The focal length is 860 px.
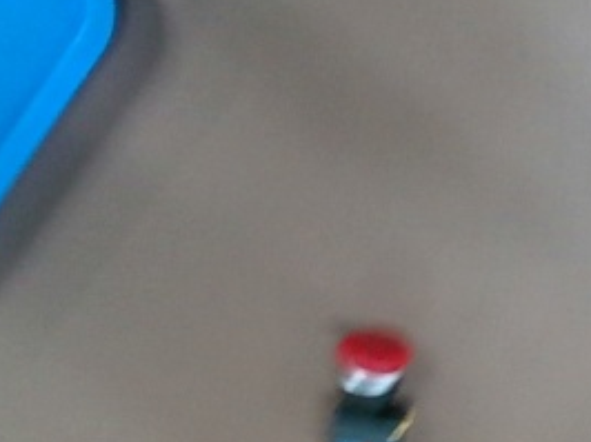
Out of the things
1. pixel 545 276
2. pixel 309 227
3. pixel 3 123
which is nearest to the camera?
pixel 545 276

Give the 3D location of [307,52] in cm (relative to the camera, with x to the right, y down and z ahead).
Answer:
(0.7, -8.3, 42.7)

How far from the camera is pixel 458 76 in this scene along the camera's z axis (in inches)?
16.15

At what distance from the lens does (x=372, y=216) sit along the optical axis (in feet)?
1.435

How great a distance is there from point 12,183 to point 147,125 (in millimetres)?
73

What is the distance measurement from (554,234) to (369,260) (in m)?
0.095

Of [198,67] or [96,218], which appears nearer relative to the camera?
[198,67]

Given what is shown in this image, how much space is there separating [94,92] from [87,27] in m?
0.048

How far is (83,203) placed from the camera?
47.9cm

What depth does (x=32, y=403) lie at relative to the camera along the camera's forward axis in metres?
0.518

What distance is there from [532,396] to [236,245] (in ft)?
0.570

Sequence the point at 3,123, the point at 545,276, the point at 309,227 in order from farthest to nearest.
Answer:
the point at 3,123 → the point at 309,227 → the point at 545,276

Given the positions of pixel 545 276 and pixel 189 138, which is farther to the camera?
pixel 189 138

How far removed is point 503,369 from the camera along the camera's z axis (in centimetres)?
43.7

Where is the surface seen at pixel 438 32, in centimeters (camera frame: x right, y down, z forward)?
(6.9, -9.1, 40.8)

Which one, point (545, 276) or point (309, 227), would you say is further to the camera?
point (309, 227)

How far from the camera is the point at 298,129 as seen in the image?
43.7 cm

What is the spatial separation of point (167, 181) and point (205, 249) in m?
0.041

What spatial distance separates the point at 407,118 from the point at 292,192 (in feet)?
0.233

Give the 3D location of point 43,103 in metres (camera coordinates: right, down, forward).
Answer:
(-0.121, -0.057, 0.437)

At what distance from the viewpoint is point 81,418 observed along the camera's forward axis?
512 millimetres

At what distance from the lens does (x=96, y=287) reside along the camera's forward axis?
0.489 meters

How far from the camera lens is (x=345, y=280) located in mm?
449
